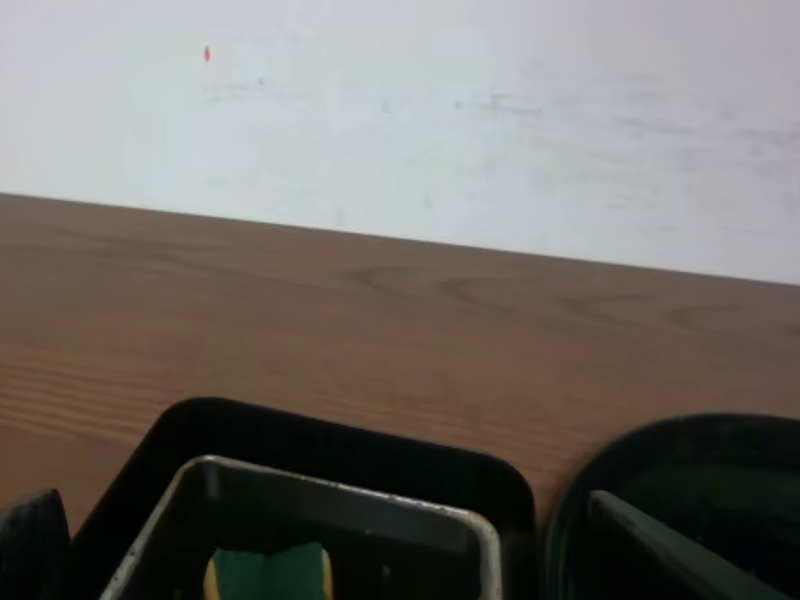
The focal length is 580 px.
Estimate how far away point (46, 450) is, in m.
0.33
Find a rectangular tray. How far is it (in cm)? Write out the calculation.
Position in the image: (412, 547)
Opposite edges: (133, 545), (498, 545)
Size in the image = 498 - 133 = 365 px
Physical size ≈ 17.9 cm
Depth = focal length · physical size / size in the image = 580 · 17.9 / 365 = 28.4 cm
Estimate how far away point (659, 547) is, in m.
0.07
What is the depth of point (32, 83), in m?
0.58
